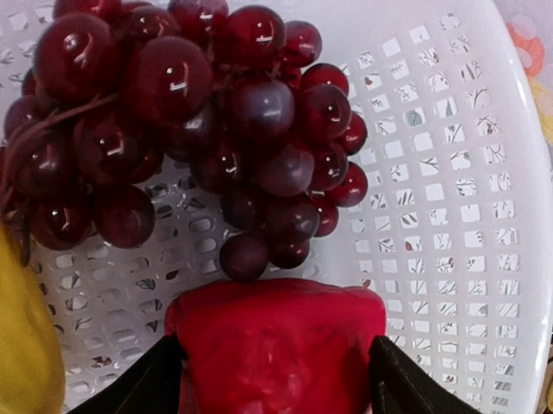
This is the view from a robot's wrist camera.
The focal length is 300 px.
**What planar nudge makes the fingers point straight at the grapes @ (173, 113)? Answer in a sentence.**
Lining up the fingers on the grapes @ (173, 113) means moving them 2 cm to the left and 8 cm up.

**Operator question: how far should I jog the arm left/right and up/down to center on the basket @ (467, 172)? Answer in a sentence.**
Before approaching the basket @ (467, 172), the arm must first move 7 cm to the right and 6 cm up.

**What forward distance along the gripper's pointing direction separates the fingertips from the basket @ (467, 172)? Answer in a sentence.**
Along the tool axis, the basket @ (467, 172) sits beyond the tool tip by 3 cm.

